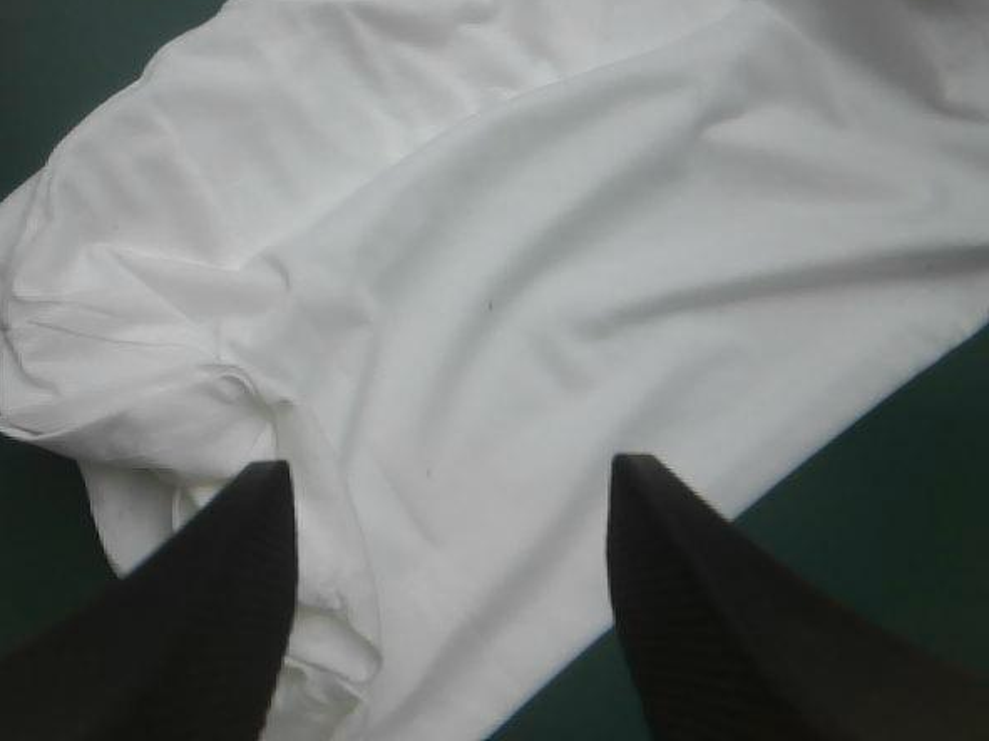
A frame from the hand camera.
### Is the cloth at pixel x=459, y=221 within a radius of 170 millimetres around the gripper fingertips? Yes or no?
No

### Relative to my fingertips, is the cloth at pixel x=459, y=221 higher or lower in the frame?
Higher

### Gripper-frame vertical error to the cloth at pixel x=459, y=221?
Down 28 millimetres

